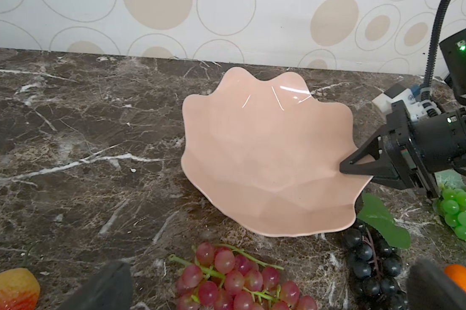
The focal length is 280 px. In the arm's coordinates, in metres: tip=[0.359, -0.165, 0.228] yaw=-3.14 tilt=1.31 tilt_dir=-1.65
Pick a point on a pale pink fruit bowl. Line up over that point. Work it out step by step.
Pale pink fruit bowl: at (261, 153)
Spot straight below the gripper: below the picture
Gap right in the picture ≈ 0.054 m
Gap up in the picture ≈ 0.234 m
Picture right, in the arm's axes = (cos(yaw), sin(yaw)) = (cos(-3.14), sin(-3.14)) = (-1.000, -0.002)
Picture up, in the arm's axes = (-sin(yaw), cos(yaw)) = (0.002, -1.000)
Move = gap right * picture right + gap up * picture up = 0.054 * (-1.000, -0.002) + 0.234 * (0.002, -1.000) = (-0.054, -0.234) m
Goal = tip + move = (0.359, -0.165) + (-0.054, -0.234) = (0.305, -0.399) m
Length of the move = sqrt((-0.054)^2 + (-0.234)^2) = 0.240 m
Lined up to begin with (within 0.02 m)? 0.240 >= 0.02, so no
